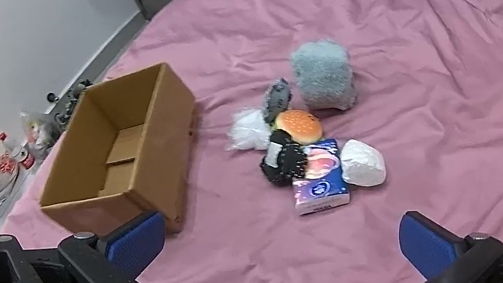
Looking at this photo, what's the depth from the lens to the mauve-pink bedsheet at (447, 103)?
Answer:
0.388 m
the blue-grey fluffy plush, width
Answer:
0.065 m
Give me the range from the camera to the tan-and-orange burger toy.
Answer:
0.404 m
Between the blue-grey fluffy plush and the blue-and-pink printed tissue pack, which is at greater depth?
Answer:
the blue-grey fluffy plush
